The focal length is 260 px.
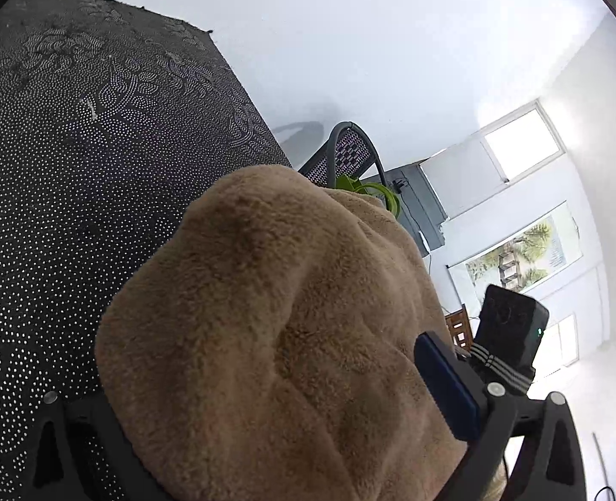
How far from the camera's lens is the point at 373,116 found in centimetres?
108.5

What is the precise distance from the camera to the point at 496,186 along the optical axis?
2.612 metres

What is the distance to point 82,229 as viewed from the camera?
0.520ft

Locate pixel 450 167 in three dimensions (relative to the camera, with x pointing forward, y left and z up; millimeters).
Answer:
(2787, -1798, 1040)

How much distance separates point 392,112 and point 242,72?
2.864 ft

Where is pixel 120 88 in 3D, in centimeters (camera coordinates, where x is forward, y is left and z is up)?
(23.9, 26.4, 23.1)

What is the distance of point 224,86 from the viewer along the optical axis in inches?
19.16

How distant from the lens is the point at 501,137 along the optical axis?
242.5 centimetres

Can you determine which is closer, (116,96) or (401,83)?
(116,96)

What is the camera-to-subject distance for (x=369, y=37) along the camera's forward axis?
1.795 ft

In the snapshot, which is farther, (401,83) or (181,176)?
(401,83)

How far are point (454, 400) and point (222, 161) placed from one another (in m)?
0.394

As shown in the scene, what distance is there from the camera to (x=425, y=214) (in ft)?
9.526

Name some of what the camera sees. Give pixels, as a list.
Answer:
- black tablecloth (75, 179)

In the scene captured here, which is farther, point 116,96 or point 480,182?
point 480,182

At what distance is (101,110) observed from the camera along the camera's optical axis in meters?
0.205

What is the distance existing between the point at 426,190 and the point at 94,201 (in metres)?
3.246

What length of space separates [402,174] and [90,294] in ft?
10.050
